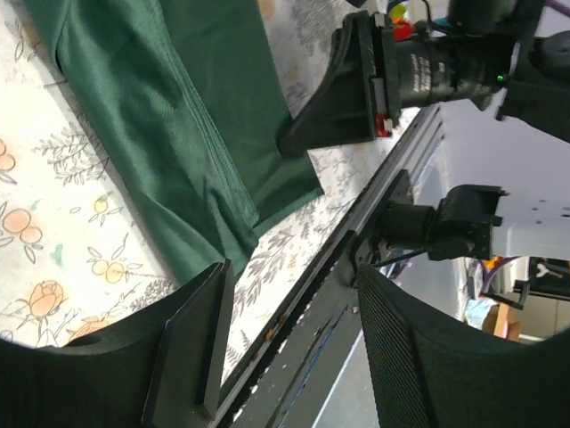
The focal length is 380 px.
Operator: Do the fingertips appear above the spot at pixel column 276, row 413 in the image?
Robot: yes
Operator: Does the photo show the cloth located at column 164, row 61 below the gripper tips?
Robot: no
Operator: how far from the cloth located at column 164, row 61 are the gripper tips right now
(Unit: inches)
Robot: 6.4 inches
